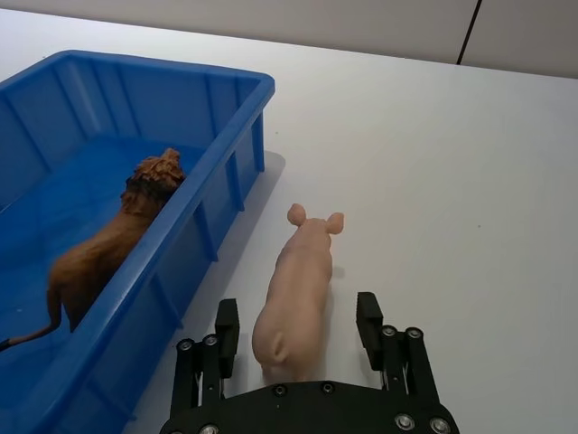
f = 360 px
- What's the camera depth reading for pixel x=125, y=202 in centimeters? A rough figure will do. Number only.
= 18
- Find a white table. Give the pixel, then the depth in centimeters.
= x=434, y=180, 29 cm
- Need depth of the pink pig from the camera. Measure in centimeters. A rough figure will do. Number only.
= 16
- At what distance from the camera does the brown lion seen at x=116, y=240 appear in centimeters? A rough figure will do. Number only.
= 17
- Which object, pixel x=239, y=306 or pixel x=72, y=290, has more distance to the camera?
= pixel x=239, y=306
